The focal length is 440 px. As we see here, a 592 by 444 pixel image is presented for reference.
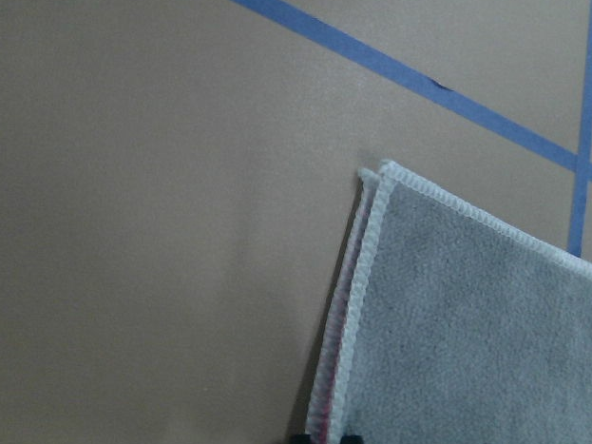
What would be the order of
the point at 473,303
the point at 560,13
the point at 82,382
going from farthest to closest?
the point at 560,13 > the point at 473,303 > the point at 82,382

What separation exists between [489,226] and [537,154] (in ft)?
0.174

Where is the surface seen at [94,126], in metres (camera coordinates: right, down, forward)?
(-0.065, -0.031, 0.143)

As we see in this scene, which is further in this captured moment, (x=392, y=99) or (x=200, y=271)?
(x=392, y=99)

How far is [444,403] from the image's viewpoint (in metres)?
0.177

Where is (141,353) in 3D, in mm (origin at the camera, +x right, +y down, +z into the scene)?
(-50, 42, 142)

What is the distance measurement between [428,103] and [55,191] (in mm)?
152

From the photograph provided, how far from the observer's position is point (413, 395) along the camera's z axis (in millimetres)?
173

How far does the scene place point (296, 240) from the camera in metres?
0.166

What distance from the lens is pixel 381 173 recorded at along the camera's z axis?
18.0cm

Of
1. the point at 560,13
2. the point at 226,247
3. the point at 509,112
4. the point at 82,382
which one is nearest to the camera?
the point at 82,382

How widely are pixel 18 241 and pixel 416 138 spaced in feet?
0.504

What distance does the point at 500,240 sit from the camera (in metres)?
0.198

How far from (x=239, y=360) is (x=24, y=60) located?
11.9cm

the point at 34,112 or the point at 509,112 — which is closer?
the point at 34,112

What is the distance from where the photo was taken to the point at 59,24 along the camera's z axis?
0.142m

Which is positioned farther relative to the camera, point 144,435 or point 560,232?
point 560,232

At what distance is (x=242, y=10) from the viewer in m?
0.167

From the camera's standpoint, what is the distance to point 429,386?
17.6 cm

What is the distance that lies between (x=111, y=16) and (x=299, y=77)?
0.069 m

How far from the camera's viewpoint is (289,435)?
6.16 inches

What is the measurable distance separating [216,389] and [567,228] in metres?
0.186

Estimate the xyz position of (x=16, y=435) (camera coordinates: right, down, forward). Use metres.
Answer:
(-0.081, 0.062, 0.127)
